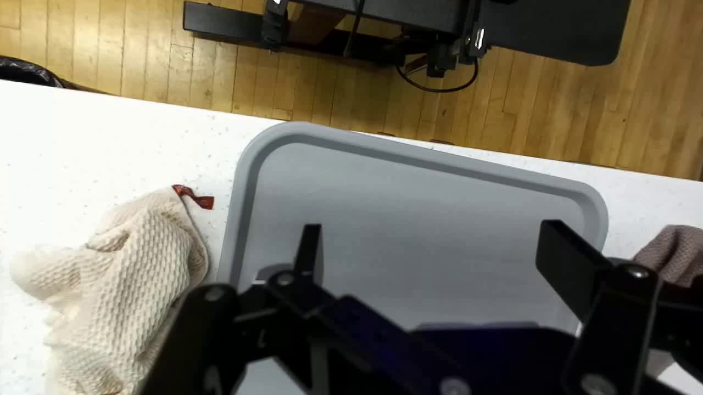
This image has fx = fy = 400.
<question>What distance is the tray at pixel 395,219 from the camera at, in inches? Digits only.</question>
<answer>16.2</answer>
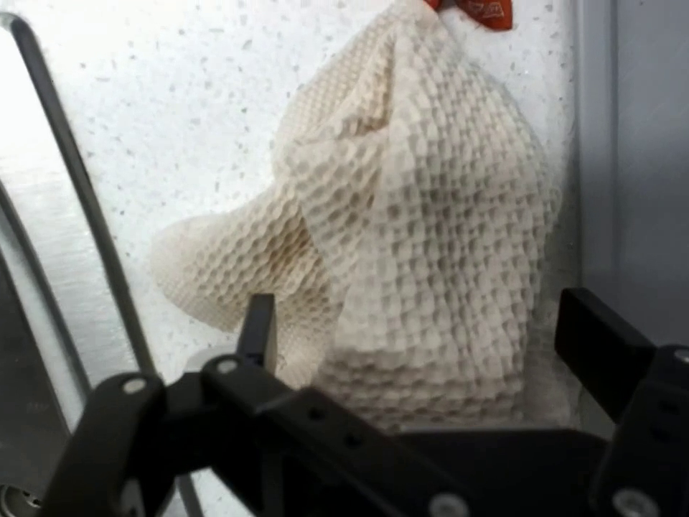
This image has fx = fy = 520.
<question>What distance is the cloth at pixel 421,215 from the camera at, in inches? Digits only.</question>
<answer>5.1</answer>
